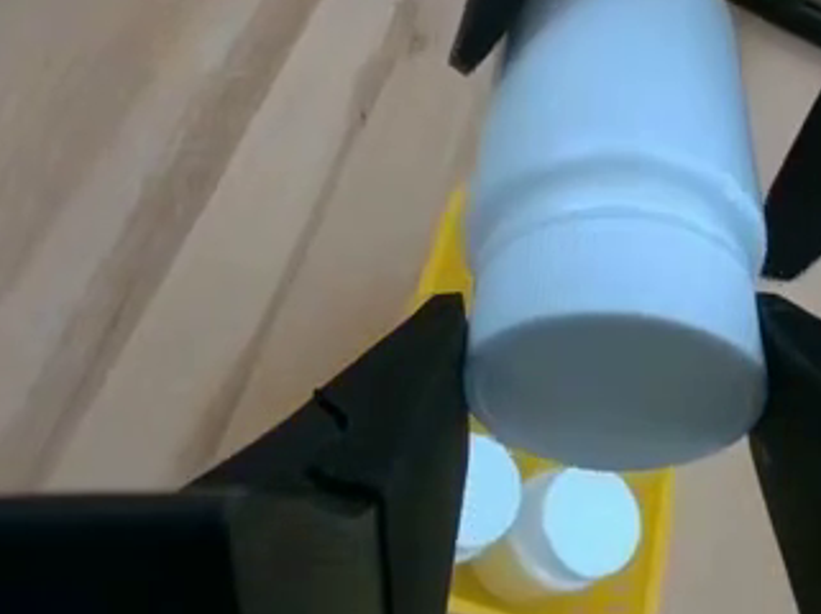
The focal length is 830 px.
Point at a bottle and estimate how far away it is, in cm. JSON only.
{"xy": [571, 543], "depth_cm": 26.3}
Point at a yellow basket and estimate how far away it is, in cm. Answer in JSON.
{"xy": [615, 594], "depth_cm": 28.5}
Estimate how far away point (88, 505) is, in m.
0.04
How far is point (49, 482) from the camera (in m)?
0.28
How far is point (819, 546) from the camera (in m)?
0.08
